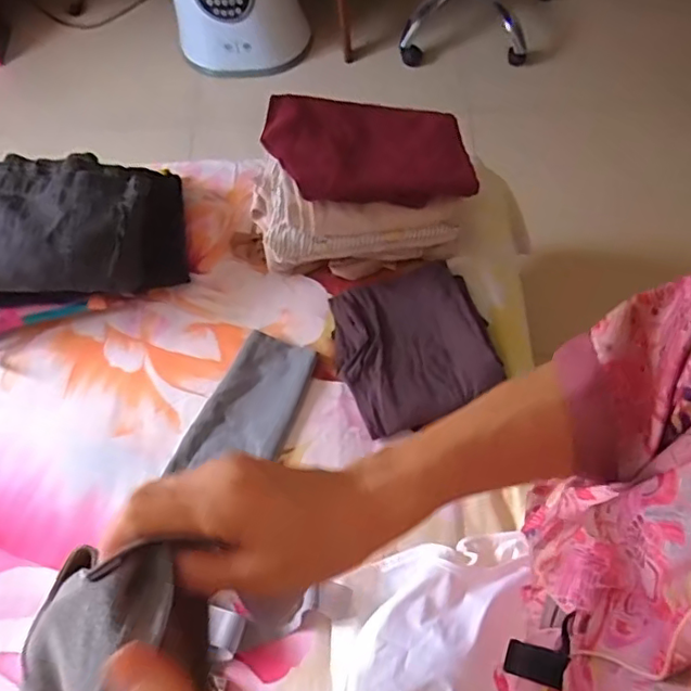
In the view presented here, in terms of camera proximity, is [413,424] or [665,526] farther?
[413,424]

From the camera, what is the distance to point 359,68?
76.58 inches

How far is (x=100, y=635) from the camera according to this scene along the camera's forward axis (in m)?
0.261

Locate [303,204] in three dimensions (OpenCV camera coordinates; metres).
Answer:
(-0.049, -0.181, 0.813)

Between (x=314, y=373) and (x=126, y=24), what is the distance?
5.200 feet

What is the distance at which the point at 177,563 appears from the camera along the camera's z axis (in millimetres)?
297

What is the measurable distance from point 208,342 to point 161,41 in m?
1.467

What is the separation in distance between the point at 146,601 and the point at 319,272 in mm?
723

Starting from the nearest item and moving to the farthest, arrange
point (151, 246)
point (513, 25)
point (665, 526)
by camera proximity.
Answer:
1. point (665, 526)
2. point (151, 246)
3. point (513, 25)

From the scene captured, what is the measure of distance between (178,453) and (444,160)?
0.518m

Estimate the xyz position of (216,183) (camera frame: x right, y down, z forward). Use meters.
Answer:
(-0.208, -0.271, 1.080)

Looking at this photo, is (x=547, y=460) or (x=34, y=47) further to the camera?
(x=34, y=47)

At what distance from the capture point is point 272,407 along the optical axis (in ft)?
2.766

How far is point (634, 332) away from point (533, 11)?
1.900 meters

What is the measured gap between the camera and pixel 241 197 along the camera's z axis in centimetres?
104.5

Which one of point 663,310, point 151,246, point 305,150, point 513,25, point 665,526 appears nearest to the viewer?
point 665,526

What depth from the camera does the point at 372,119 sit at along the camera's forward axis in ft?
2.814

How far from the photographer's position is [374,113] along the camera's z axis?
2.853 feet

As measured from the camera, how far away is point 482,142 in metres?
2.008

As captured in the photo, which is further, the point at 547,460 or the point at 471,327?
the point at 471,327

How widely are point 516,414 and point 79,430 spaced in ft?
2.284

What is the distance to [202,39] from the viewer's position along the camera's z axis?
183.4cm

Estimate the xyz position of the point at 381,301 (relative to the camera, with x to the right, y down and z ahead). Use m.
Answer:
(0.056, -0.063, 0.888)
